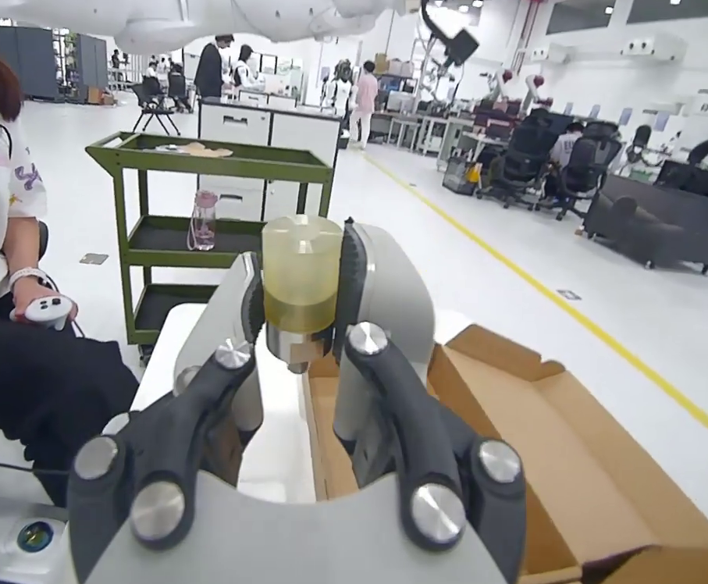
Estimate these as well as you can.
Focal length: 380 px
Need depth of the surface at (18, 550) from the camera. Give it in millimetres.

485 mm.

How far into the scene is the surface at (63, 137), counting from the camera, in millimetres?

3626 mm.

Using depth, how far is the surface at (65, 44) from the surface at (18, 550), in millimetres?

6468 mm.

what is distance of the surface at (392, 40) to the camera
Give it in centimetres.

545.0 cm.

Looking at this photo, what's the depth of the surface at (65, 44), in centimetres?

434.5 cm.

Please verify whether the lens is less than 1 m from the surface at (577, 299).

No.

